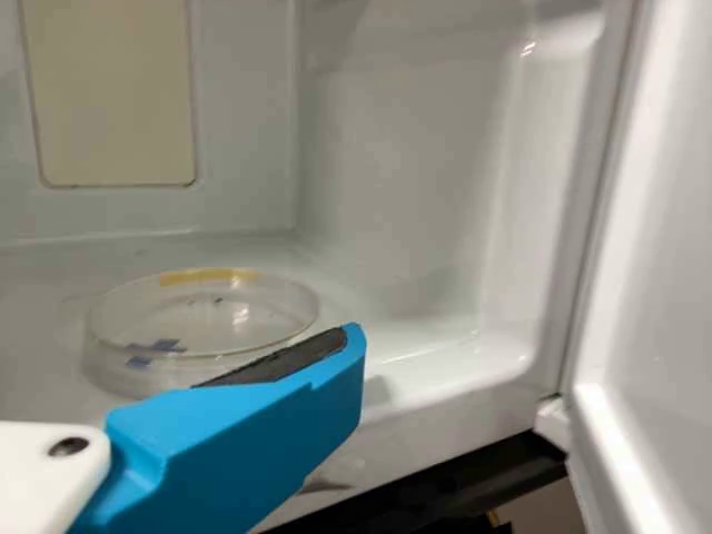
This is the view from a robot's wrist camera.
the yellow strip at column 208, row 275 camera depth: 11 in
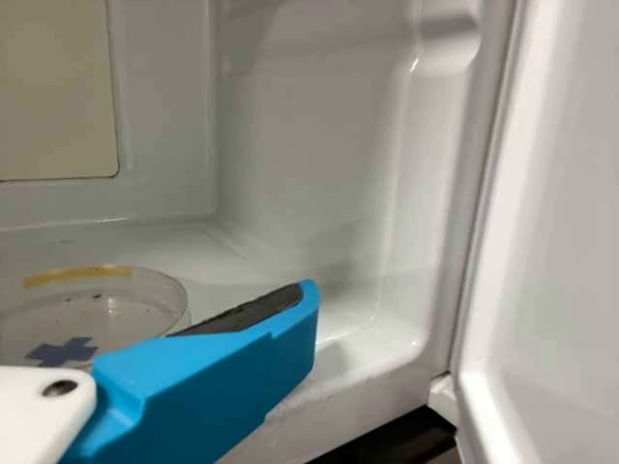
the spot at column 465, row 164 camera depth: 7 in
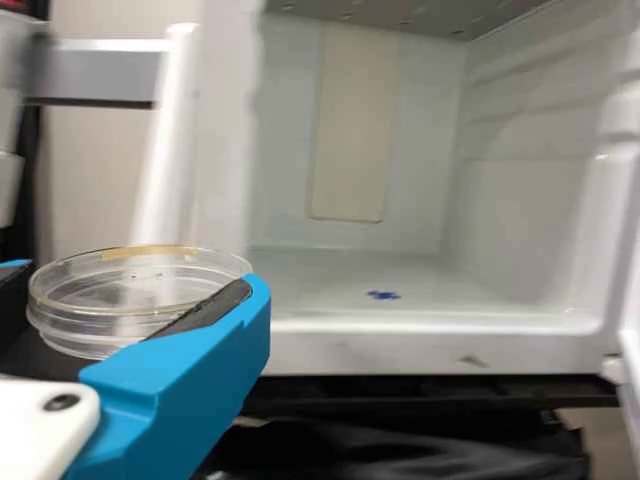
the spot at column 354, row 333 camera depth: 12 in
